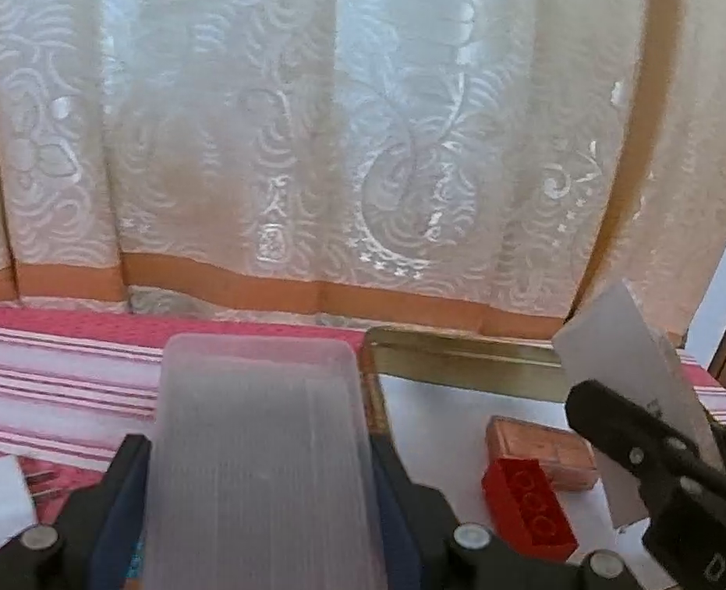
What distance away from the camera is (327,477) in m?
0.10

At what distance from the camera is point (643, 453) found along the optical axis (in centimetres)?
11.9

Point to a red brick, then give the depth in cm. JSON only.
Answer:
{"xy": [530, 506], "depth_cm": 21.7}

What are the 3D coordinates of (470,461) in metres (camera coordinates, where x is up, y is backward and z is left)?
(-0.096, -0.267, -0.067)

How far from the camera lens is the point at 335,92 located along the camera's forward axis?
1.062 ft

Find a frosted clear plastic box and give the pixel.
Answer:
[260,493]

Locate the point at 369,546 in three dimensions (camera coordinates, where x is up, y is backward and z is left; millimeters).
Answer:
(-55, -96, -4)

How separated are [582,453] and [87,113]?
386 millimetres

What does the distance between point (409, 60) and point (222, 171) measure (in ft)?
0.51

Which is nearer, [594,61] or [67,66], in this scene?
[67,66]

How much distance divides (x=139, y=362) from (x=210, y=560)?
0.23 meters

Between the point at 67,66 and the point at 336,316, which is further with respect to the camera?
the point at 336,316

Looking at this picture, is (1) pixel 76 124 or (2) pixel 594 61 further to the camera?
(2) pixel 594 61

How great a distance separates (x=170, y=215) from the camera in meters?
0.33

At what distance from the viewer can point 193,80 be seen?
28.6cm

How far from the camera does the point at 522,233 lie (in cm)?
40.9

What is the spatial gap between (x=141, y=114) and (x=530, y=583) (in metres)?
0.35

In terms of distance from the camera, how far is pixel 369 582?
0.09 m

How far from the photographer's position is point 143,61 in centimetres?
28.3
